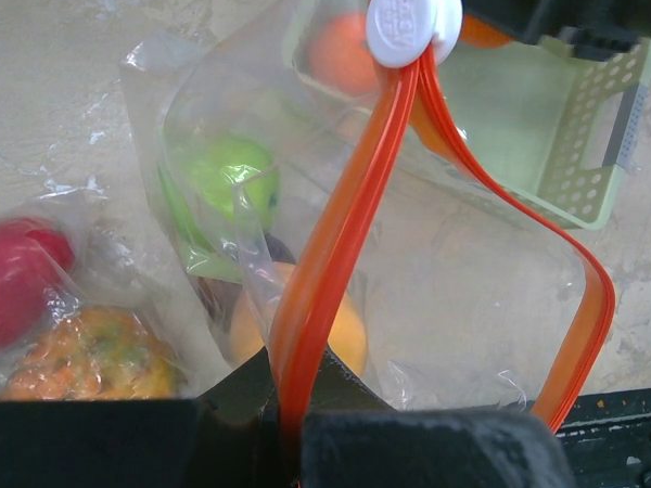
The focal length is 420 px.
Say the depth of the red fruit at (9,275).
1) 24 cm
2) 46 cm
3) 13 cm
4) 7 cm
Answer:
1) 24 cm
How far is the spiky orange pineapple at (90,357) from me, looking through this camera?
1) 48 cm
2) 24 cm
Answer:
2) 24 cm
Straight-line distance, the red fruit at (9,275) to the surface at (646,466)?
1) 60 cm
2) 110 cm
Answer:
1) 60 cm
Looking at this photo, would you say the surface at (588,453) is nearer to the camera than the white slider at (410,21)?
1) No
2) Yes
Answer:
1) No
